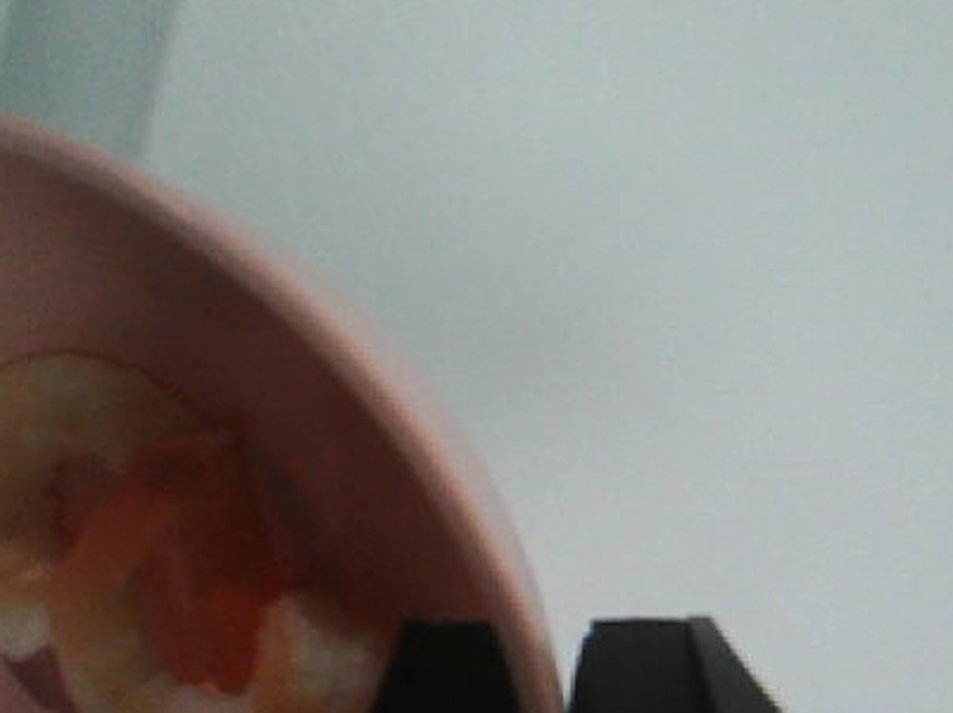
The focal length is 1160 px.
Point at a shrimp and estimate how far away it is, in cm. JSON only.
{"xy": [224, 680], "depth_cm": 15.2}
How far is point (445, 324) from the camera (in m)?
0.264
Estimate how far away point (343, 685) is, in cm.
15.1
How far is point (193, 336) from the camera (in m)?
0.142
